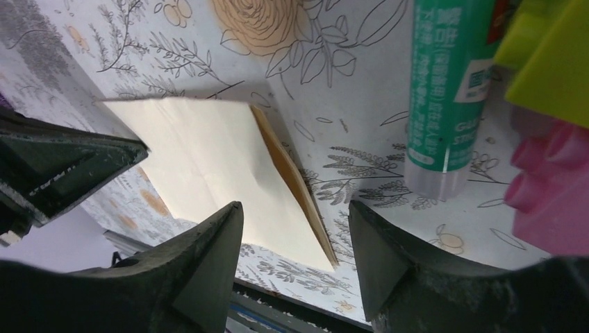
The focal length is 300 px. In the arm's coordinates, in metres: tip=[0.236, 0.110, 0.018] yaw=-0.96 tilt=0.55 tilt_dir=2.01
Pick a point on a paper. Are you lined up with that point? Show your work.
Paper: pixel (207, 166)
Where the gripper would land: (311, 186)
Error right in the image ≈ -0.082 m
Error up in the image ≈ -0.026 m (measured parallel to the ground, though from here the point appears above the landing spot)
Image right, in the arm's axes = (cos(yaw), sin(yaw)) = (cos(-0.96), sin(-0.96)) = (0.574, -0.819)
Image up, in the arm's axes = (-sin(yaw), cos(yaw)) = (0.819, 0.574)
Move = error right · image right + error up · image up = -0.082 · (0.574, -0.819) + (-0.026) · (0.819, 0.574) = (-0.068, 0.052) m
Target = tip + move = (0.236, 0.110) + (-0.068, 0.052) = (0.168, 0.162) m
Distance to move = √((-0.068)² + 0.052²) = 0.086 m
Lined up (within 0.02 m)? 0.086 ≥ 0.02, so no
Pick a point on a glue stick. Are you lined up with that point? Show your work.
Glue stick: pixel (457, 24)
Where the gripper would land: (311, 186)
Error right in the image ≈ 0.044 m
Error up in the image ≈ 0.095 m
Image right, in the arm's axes = (cos(yaw), sin(yaw)) = (cos(-0.96), sin(-0.96)) = (0.574, -0.819)
Image up, in the arm's axes = (-sin(yaw), cos(yaw)) = (0.819, 0.574)
Move = error right · image right + error up · image up = 0.044 · (0.574, -0.819) + 0.095 · (0.819, 0.574) = (0.103, 0.018) m
Target = tip + move = (0.236, 0.110) + (0.103, 0.018) = (0.339, 0.128) m
Distance to move = √(0.103² + 0.018²) = 0.105 m
Lined up (within 0.02 m)? 0.105 ≥ 0.02, so no
